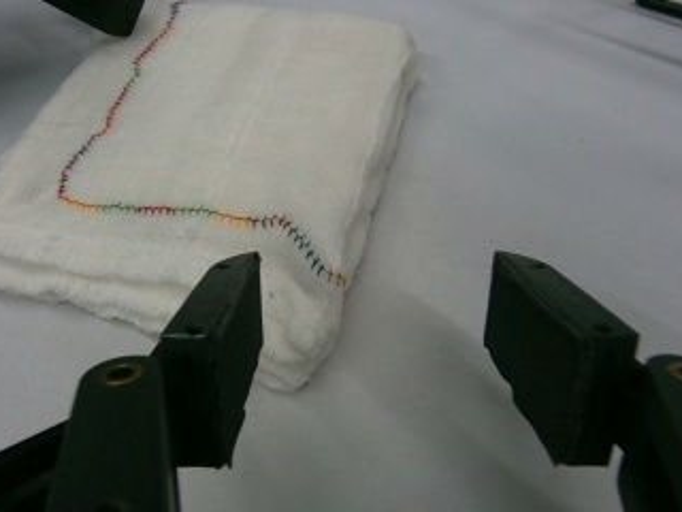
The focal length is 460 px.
Input: From where the camera stands, is the spot at pixel (322, 105) or the spot at pixel (538, 276) closer?
Output: The spot at pixel (538, 276) is closer.
Input: From where the camera stands, is the spot at pixel (437, 297) or the cloth seen at (226, 139) closer?
Output: The spot at pixel (437, 297) is closer.
Input: From where the camera stands, is the spot at pixel (455, 62) or the spot at pixel (576, 244) closer?
Output: The spot at pixel (576, 244) is closer.
Input: From where the camera stands, is the spot at pixel (533, 43) or the spot at pixel (653, 131) closer?
Output: The spot at pixel (653, 131) is closer.
Input: How far would I have to move to get from the cloth seen at (226, 139) to the spot at pixel (576, 244) in a straight line? No need to be exact.
Output: I get 119 mm.
